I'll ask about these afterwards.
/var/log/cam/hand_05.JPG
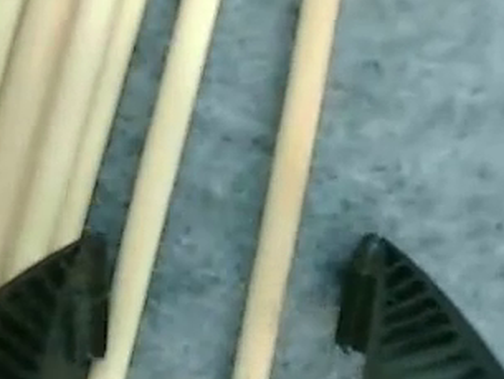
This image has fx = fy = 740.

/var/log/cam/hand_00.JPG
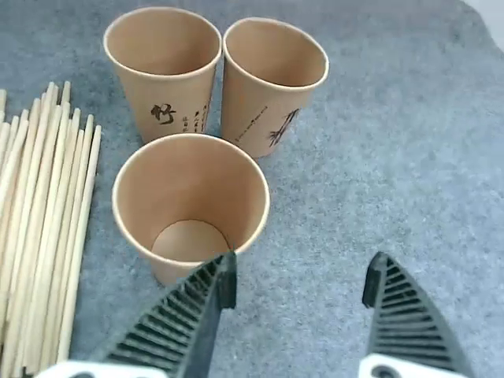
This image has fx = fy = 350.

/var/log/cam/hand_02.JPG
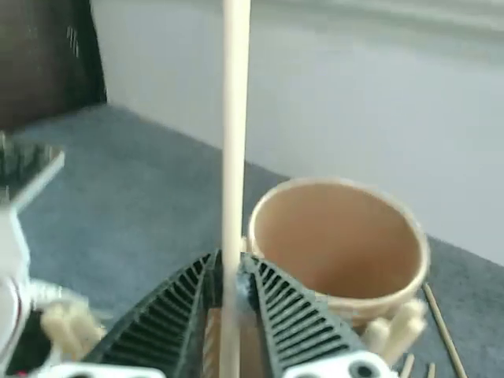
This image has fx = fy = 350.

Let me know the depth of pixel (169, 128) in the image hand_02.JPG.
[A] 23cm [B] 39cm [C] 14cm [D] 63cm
D
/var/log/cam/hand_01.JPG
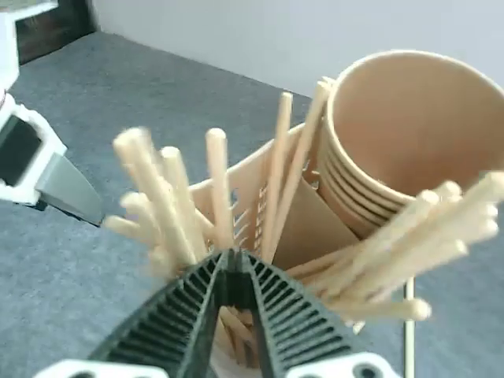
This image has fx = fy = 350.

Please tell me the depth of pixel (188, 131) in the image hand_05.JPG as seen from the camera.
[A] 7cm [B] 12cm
B
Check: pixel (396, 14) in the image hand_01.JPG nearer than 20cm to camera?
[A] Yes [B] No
B
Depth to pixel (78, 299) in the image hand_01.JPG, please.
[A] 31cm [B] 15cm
A
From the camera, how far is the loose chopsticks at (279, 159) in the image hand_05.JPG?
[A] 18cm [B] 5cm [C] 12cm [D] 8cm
C
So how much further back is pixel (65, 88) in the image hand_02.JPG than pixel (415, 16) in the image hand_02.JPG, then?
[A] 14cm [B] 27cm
B
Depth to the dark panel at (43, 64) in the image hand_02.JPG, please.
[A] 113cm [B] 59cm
B
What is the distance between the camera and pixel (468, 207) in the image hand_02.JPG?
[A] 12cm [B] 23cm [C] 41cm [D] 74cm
C
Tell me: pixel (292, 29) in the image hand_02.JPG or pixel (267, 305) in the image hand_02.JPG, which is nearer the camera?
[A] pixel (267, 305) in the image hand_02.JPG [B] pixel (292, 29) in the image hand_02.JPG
A
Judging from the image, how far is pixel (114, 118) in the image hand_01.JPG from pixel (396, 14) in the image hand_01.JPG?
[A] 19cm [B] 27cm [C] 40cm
C
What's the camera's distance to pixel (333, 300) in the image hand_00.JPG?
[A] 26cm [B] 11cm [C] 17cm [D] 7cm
A
